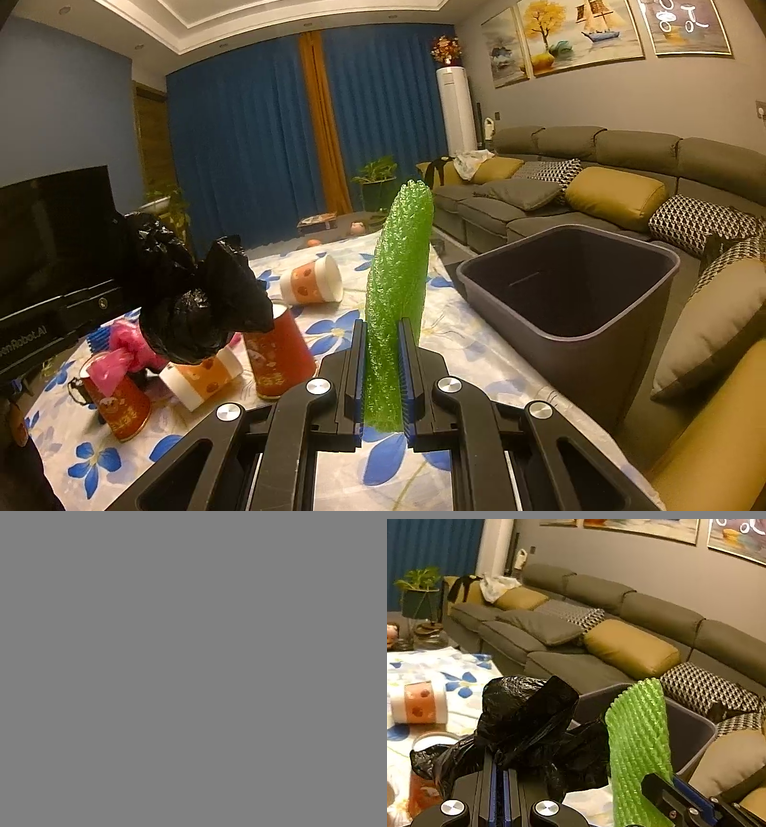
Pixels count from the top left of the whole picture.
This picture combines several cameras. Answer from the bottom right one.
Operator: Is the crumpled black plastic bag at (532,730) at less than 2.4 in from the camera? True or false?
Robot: False.
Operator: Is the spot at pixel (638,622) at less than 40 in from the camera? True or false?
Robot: False.
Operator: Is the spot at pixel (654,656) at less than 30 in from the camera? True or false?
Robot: False.
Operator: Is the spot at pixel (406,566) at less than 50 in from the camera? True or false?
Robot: False.
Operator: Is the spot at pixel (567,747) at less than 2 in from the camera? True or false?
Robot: False.
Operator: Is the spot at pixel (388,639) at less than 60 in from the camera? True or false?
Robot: True.
